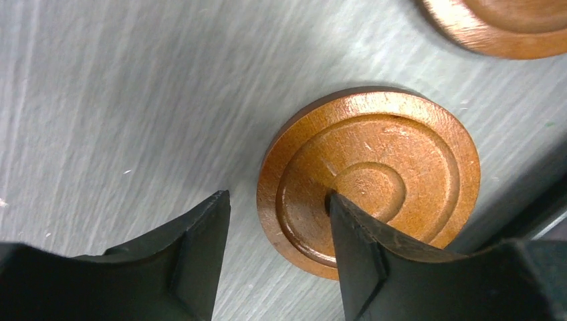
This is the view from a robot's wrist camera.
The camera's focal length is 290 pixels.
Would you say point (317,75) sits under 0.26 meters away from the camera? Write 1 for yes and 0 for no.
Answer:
1
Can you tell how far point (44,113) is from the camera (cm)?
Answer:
It's 13.4 centimeters away.
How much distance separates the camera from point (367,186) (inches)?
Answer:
It's about 5.6 inches away.
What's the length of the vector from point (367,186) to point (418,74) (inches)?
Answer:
I'd say 2.2 inches.
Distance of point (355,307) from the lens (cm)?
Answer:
It's 9.4 centimeters away.
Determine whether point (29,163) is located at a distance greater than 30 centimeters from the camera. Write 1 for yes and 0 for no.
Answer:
0
